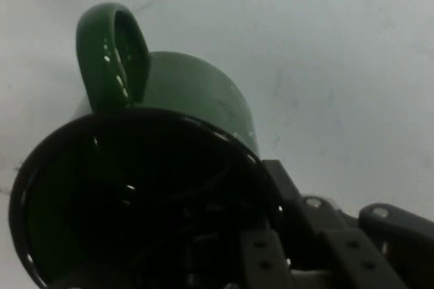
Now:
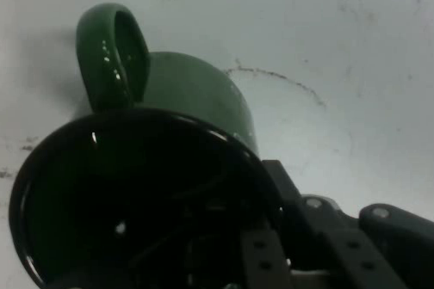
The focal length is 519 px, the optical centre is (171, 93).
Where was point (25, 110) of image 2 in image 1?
[22, 138]
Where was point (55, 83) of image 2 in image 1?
[49, 120]
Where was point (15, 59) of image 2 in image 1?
[21, 97]
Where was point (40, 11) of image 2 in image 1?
[46, 63]
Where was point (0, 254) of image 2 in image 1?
out of view
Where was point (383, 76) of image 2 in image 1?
[305, 146]
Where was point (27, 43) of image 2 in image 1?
[32, 85]
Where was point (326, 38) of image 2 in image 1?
[263, 111]
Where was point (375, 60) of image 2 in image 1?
[299, 133]
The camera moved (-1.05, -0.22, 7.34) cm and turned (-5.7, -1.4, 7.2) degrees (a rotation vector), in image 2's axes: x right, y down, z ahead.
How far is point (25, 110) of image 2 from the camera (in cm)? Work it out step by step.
Same point in image 1: (22, 138)
Lens distortion: small
With the camera's turn undone = (22, 138) rotated by (5.7, 1.4, -7.2) degrees = (40, 104)
Disparity in x = 40 - 25 = 15 px
Pixels from centre = 40 - 171 = -131 px
Depth = (focal length * move right - pixels from centre * move ahead) / disparity = (519 * (-1.05) - (-131) * 7.34) / 15 = (-544.95 - (-961.54)) / 15 = 416.59 / 15 = 27.8 cm
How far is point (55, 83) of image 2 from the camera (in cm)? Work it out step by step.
Same point in image 1: (49, 120)
Lens distortion: small
With the camera's turn undone = (49, 120) rotated by (5.7, 1.4, -7.2) degrees = (64, 83)
Disparity in x = 64 - 55 = 9 px, too small to triangulate
Estimated depth ~ 27.3 cm
